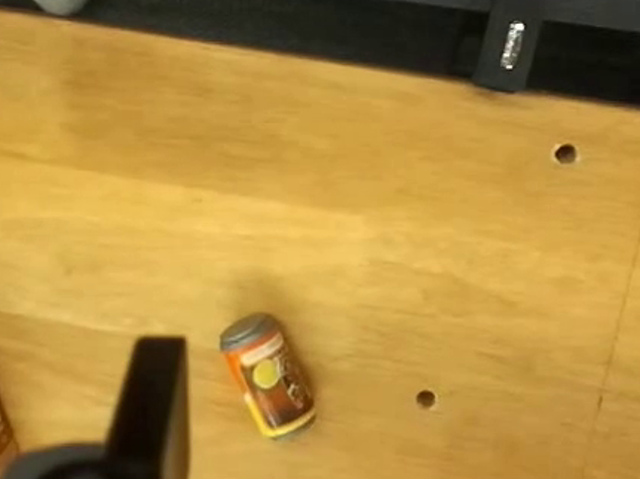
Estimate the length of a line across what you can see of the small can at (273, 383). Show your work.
True size ~ 5.8 cm
Opposite edges: (241, 318), (297, 430)
Apparent size = sqrt((297 - 241)**2 + (430 - 318)**2) = 125 px
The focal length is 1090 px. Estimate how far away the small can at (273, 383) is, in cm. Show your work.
Distance = focal length * true size / apparent size = 1090 * 5.8 / 125 = 50.6 cm
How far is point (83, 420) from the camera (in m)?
0.543
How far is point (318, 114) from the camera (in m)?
0.491
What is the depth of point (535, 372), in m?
0.513
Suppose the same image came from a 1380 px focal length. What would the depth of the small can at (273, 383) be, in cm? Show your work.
Distance = focal length * true size / apparent size = 1380 * 5.8 / 125 = 64.0 cm
